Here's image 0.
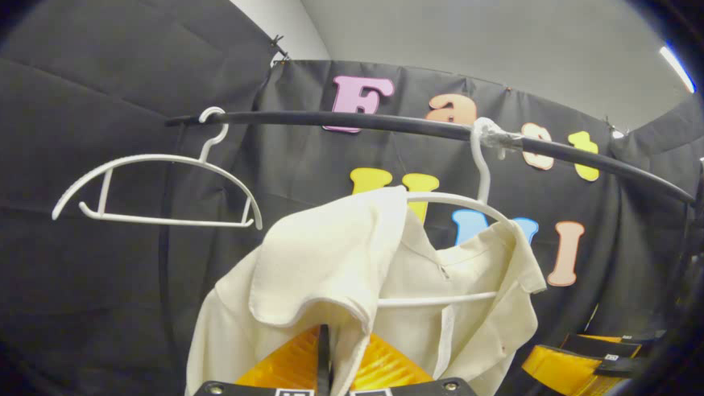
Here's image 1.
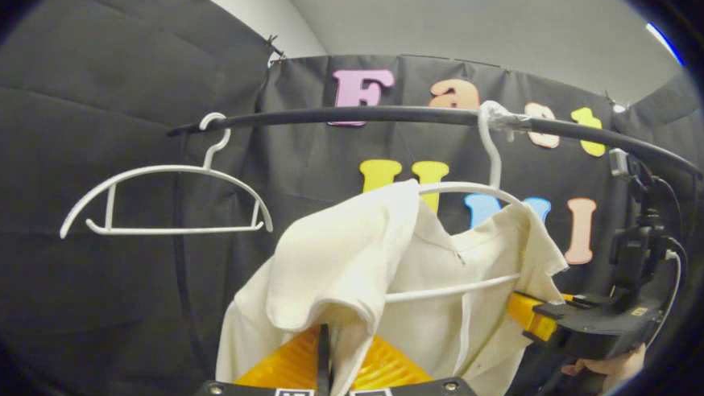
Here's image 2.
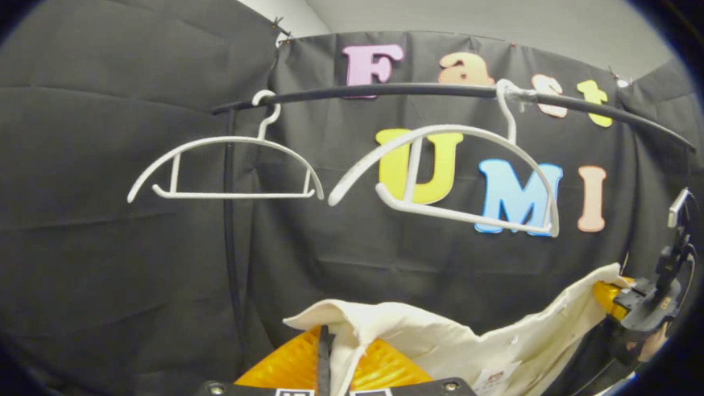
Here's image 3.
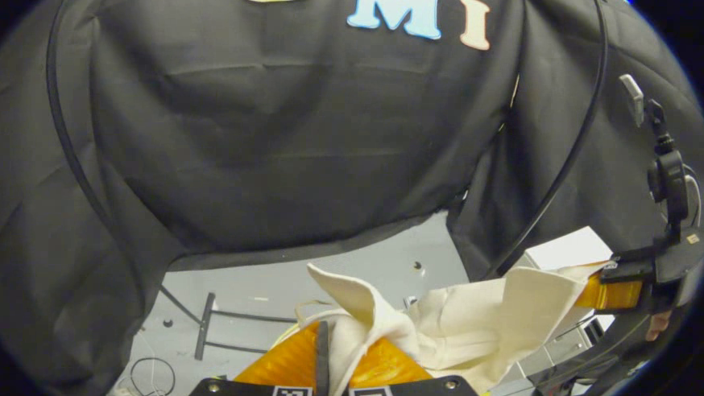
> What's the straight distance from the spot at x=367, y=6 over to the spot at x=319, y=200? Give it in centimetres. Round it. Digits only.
86
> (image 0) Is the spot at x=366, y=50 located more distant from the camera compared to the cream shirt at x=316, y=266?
yes
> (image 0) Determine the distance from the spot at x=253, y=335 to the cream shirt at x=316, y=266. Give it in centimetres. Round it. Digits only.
7
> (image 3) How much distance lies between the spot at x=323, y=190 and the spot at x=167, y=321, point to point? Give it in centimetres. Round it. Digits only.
92
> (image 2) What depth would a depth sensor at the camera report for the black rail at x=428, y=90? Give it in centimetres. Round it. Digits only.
29
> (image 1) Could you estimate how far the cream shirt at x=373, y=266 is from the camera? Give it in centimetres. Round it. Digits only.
13
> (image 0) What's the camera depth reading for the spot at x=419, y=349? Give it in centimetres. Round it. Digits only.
18
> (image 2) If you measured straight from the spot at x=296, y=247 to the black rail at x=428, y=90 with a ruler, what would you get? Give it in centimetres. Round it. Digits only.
87
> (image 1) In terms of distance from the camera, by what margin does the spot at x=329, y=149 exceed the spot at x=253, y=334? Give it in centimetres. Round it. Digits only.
88
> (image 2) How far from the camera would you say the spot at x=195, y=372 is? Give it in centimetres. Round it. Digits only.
66
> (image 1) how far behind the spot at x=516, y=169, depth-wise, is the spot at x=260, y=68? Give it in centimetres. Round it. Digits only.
28
